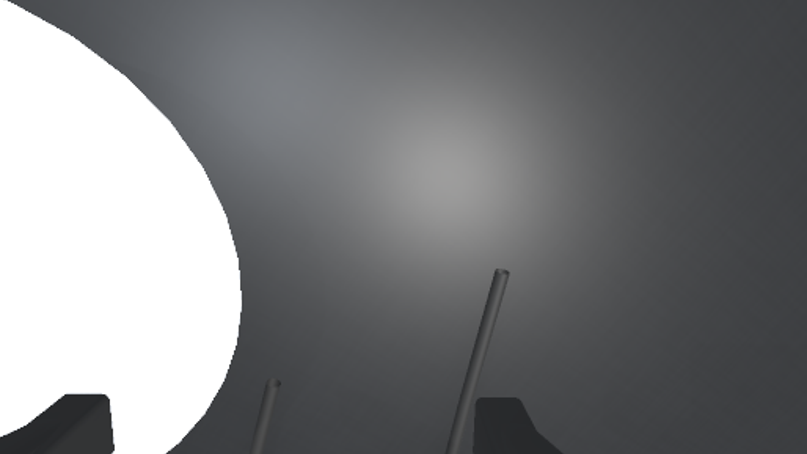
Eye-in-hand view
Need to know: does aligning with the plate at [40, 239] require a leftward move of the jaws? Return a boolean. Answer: true
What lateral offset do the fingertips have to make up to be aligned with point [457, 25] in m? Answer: 0.039 metres to the right to line up with point [457, 25].
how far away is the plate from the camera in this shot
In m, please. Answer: Somewhere near 0.137 metres.
